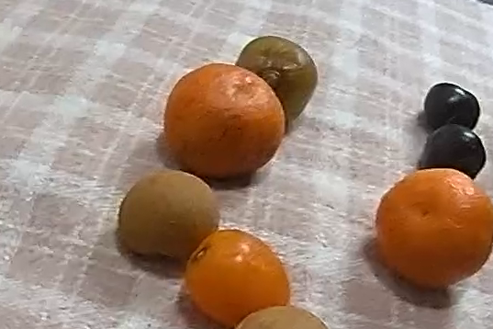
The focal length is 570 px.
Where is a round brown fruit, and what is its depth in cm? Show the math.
Location: (166, 216)
Edges: (119, 206), (218, 222)
Size in the image = √((218 − 119)² + (222 − 206)²) = 100 px
Physical size ≈ 2.7 cm
Distance = focal length × physical size / size in the image = 570 × 2.7 / 100 = 15.4 cm
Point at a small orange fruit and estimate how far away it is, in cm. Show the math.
Location: (437, 220)
Edges: (393, 186), (477, 270)
Size in the image = √((477 − 393)² + (270 − 186)²) = 119 px
Physical size ≈ 3.6 cm
Distance = focal length × physical size / size in the image = 570 × 3.6 / 119 = 17.2 cm
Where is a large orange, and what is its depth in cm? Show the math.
Location: (222, 116)
Edges: (163, 120), (285, 120)
Size in the image = 285 − 163 = 122 px
Physical size ≈ 3.9 cm
Distance = focal length × physical size / size in the image = 570 × 3.9 / 122 = 18.2 cm
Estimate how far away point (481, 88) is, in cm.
28.5
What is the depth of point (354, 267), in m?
0.177
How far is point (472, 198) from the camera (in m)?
0.164
